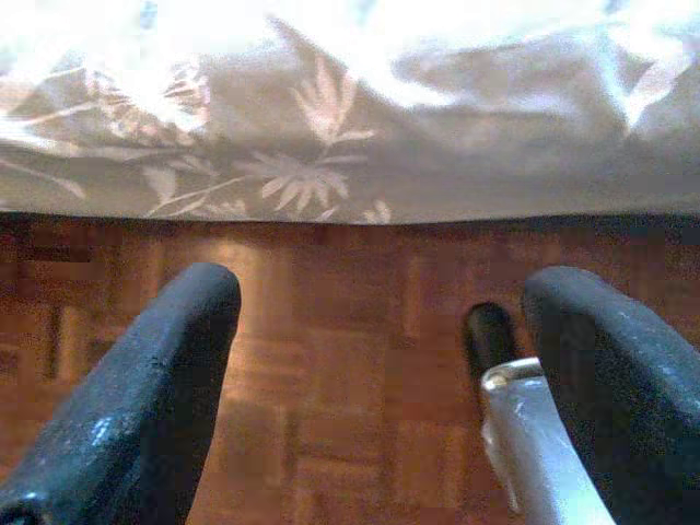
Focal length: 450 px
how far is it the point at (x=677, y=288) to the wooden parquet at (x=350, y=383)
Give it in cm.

49.6 centimetres

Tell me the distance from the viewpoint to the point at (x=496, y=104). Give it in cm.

25.6 centimetres

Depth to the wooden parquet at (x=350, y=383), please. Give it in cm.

67.9 centimetres

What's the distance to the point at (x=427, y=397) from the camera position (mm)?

666 millimetres

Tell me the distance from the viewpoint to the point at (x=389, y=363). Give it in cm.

67.3 centimetres

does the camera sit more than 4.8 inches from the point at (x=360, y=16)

yes

